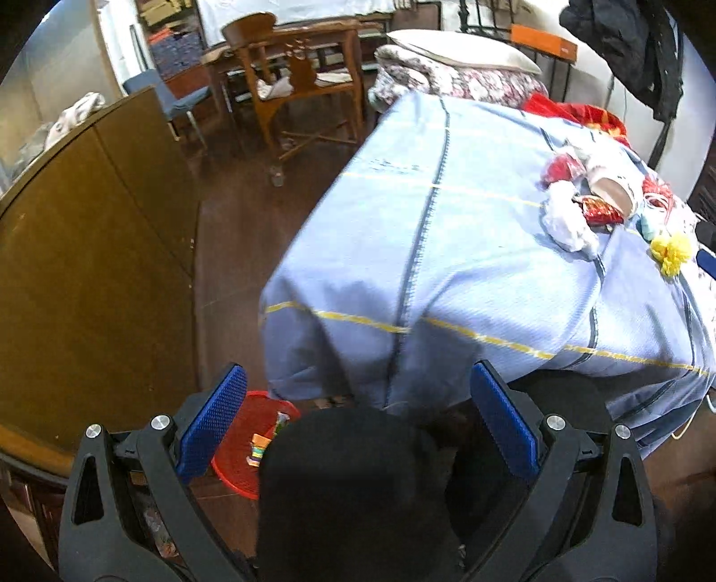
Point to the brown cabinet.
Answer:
(89, 268)

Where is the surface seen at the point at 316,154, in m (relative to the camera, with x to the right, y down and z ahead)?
(-0.228, -0.692, 1.313)

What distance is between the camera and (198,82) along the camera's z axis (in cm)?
176.1

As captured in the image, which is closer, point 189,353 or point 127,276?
point 127,276

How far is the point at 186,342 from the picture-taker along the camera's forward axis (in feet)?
2.032

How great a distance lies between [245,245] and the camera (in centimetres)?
95.7

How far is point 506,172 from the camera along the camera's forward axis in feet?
0.838

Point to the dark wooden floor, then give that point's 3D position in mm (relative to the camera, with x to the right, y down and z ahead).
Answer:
(242, 250), at (-428, -135, 940)

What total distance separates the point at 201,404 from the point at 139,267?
0.622 meters

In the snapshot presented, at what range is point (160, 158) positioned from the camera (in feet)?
2.309

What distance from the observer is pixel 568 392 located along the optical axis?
5.94 inches

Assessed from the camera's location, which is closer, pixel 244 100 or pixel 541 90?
pixel 541 90

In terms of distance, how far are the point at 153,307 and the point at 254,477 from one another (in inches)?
17.20

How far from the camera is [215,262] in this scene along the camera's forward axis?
922 millimetres

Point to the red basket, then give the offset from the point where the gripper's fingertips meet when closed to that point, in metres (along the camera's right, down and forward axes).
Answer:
(233, 469), offset (-0.247, 0.322, 0.281)

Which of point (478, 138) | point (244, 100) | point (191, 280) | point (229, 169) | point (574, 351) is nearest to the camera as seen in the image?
point (574, 351)

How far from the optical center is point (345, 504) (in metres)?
0.125

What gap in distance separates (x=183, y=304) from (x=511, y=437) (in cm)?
82.3

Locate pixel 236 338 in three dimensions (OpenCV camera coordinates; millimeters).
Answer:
(-355, 148, 731)

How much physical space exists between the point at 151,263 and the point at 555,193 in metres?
0.786

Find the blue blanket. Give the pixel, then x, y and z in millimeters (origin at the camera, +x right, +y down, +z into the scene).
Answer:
(425,250), at (48, -27, 197)
